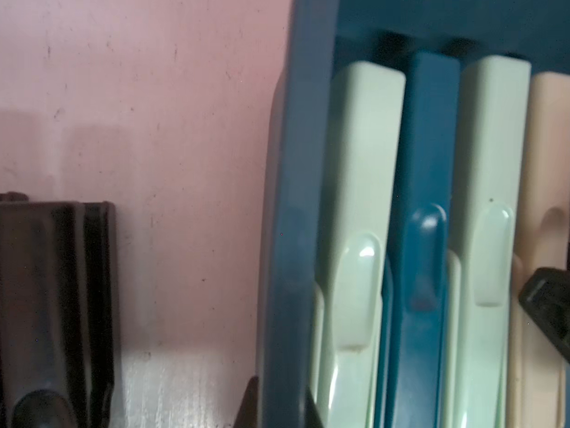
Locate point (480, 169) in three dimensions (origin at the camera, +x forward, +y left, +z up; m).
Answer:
(0.120, -0.072, 0.015)

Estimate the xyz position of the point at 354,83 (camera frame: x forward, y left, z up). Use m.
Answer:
(0.103, -0.022, 0.039)

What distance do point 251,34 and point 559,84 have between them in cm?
12.3

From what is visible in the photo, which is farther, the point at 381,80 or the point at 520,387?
the point at 520,387

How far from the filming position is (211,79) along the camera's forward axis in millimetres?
122

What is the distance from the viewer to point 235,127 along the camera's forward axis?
125 millimetres

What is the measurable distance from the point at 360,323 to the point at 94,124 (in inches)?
4.52

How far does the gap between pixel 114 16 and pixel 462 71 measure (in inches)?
5.22

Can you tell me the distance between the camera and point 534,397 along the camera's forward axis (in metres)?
0.128

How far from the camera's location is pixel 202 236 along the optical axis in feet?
0.399

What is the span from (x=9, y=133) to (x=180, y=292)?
0.078 m

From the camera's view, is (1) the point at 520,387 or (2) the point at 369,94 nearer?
(2) the point at 369,94

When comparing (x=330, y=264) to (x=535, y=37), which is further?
(x=535, y=37)

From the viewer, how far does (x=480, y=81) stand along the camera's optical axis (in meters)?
0.120

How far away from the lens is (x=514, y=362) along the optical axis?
0.127 m

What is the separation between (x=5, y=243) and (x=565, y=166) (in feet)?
0.629

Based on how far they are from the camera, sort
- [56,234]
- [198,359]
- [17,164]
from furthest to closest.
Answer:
[198,359] → [17,164] → [56,234]

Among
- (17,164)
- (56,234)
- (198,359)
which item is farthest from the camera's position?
(198,359)

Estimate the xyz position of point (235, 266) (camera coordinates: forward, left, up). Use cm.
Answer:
(12.6, 2.1, -2.0)

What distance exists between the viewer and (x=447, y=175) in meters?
0.117

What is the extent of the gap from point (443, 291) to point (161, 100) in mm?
126

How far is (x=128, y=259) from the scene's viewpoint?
113 mm

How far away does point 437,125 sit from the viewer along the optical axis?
11.5cm
